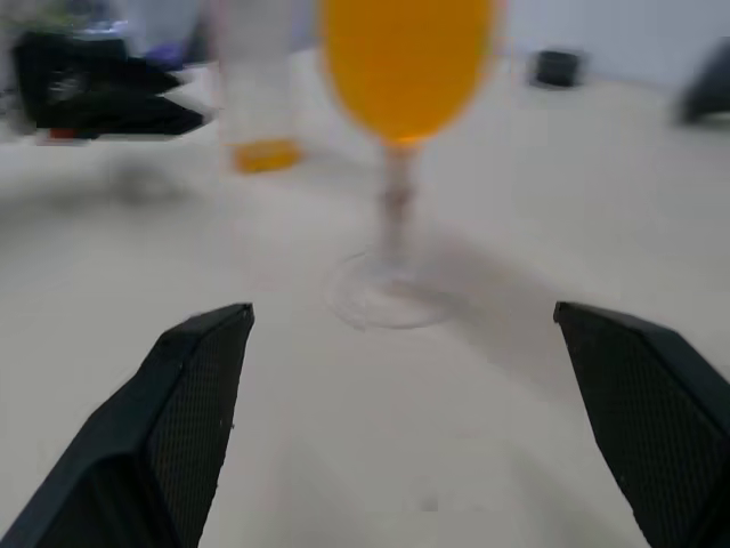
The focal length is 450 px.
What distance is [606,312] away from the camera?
87mm

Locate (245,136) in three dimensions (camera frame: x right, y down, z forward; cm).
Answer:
(-8.6, -10.7, 34.9)

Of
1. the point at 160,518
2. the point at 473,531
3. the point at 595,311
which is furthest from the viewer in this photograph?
the point at 473,531

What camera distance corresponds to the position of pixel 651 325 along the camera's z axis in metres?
0.076

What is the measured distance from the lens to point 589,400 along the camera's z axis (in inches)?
3.48

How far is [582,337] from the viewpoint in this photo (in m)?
0.091

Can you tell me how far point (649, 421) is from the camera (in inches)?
2.73

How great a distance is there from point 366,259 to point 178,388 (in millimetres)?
211

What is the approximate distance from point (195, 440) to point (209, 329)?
0.018 meters

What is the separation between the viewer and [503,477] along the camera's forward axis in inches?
6.15

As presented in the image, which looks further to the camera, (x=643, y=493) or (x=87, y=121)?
(x=87, y=121)

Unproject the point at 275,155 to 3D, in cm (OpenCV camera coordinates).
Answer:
(-6.6, -9.7, 36.8)

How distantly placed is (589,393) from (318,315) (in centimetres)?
15.9

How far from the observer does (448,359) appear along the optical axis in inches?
8.30

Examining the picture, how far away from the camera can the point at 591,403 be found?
87 millimetres

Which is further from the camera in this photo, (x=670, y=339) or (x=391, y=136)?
(x=391, y=136)

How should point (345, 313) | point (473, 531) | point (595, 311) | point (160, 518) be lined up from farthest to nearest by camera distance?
point (345, 313) → point (473, 531) → point (595, 311) → point (160, 518)

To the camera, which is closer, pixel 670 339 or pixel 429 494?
pixel 670 339

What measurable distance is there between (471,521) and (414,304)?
0.115 m

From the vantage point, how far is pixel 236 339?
0.092 meters

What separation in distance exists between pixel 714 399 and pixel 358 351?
0.163 m

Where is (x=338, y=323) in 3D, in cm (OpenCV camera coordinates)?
(-0.9, 2.5, 22.9)
